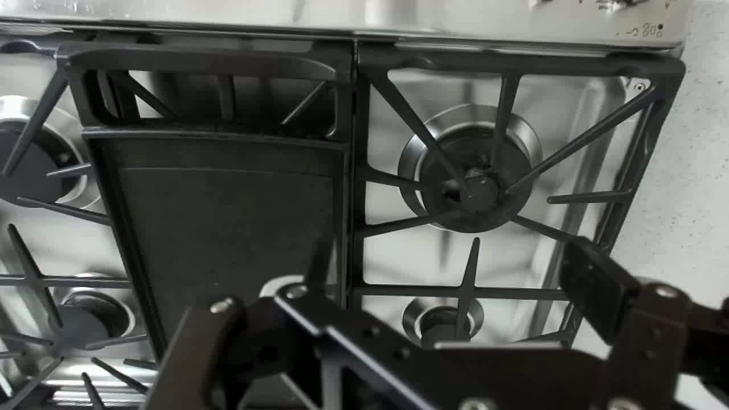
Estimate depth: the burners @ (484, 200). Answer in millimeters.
Its depth is about 422 millimeters.
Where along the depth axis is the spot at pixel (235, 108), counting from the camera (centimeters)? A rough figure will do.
Around 35 centimeters.
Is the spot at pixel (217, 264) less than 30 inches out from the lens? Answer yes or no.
Yes
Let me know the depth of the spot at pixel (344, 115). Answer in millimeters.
It's 321 millimeters away.
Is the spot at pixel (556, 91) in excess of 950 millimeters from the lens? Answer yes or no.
No
